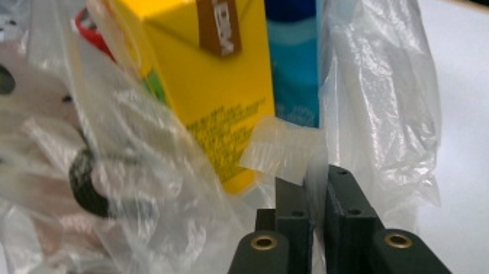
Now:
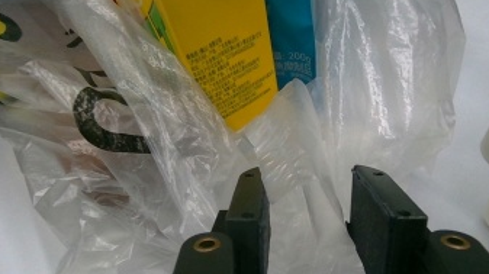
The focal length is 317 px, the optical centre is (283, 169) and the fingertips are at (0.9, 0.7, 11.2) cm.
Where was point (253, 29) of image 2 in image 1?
[257, 95]
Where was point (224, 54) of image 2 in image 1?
[225, 122]
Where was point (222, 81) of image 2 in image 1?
[222, 149]
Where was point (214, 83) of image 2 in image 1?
[213, 151]
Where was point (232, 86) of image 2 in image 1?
[233, 152]
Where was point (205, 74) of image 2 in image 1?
[205, 143]
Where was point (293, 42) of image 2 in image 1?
[297, 97]
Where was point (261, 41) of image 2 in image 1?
[265, 106]
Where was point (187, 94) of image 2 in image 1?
[187, 156]
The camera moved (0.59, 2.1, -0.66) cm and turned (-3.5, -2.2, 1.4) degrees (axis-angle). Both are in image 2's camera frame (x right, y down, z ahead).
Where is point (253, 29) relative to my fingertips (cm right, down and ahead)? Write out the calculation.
Match in image 1: (257, 95)
Lens distortion: small
With the camera's turn undone = (257, 95) rotated by (3.5, 2.2, -1.4) degrees = (267, 75)
Disparity in y = 75 - 29 = 46 px
Pixels from centre = 75 - 169 = -94 px
Depth = (focal length * move down - pixels from centre * move ahead) / disparity = (317 * 2.1 - (-94) * (-0.66)) / 46 = (665.7 - 62.04) / 46 = 603.66 / 46 = 13.1 cm
Right of the camera = (x - centre x) * depth / focal length = (253 - 283) * 13.1 / 317 = -1.2 cm
Down from the camera = (y - centre y) * depth / focal length = (29 - 169) * 13.1 / 317 = -5.8 cm
From the fingertips = (right, down, depth) - fingertips = (-1.2, -5.8, 13.1) - (0.9, 0.7, 11.2) = (-2.1, -6.5, 1.9) cm
Between the fingers? no
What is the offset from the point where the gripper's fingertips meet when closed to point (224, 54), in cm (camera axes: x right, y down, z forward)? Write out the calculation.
Match in image 1: (225, 122)
Lens distortion: small
With the camera's turn undone = (225, 122) rotated by (3.5, 2.2, -1.4) degrees = (236, 104)
Disparity in y = 104 - 54 = 50 px
Pixels from centre = 104 - 169 = -65 px
Depth = (focal length * move down - pixels from centre * move ahead) / disparity = (317 * 2.1 - (-65) * (-0.66)) / 50 = (665.7 - 42.9) / 50 = 622.8 / 50 = 12.5 cm
Right of the camera = (x - centre x) * depth / focal length = (224 - 283) * 12.5 / 317 = -2.3 cm
Down from the camera = (y - centre y) * depth / focal length = (54 - 169) * 12.5 / 317 = -4.5 cm
From the fingertips = (right, down, depth) - fingertips = (-2.3, -4.5, 12.5) - (0.9, 0.7, 11.2) = (-3.2, -5.2, 1.3) cm
Between the fingers? no
